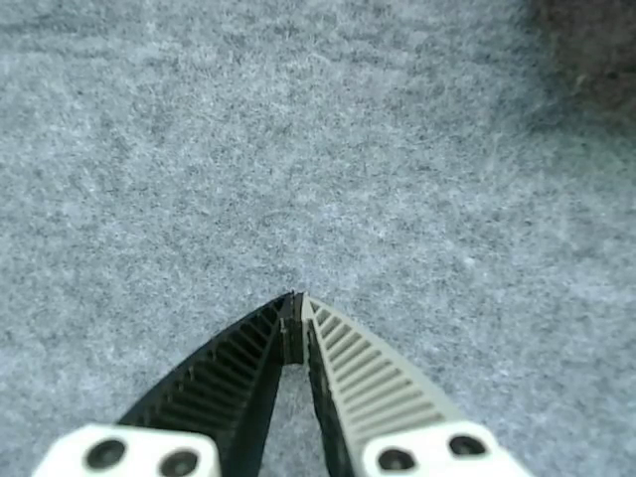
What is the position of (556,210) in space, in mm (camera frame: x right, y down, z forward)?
(63, -6, 117)

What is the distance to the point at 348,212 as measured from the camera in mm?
121

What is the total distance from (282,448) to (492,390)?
0.059 m

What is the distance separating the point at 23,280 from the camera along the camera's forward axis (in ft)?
0.422

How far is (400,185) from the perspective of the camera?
0.393 feet

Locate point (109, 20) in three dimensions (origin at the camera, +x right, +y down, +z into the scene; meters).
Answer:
(-0.054, -0.057, 0.122)

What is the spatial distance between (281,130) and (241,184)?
0.018 metres

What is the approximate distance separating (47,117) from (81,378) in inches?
2.91

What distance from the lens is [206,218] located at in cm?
12.4

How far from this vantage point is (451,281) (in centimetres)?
12.1

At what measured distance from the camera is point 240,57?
4.71 inches

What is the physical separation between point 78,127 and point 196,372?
0.077m

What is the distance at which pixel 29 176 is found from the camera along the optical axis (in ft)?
0.416

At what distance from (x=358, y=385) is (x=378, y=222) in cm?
4.6

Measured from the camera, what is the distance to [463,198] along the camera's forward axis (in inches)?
4.68

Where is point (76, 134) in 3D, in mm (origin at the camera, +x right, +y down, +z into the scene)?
(-65, -27, 125)

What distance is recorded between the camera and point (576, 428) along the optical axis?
11.8 cm
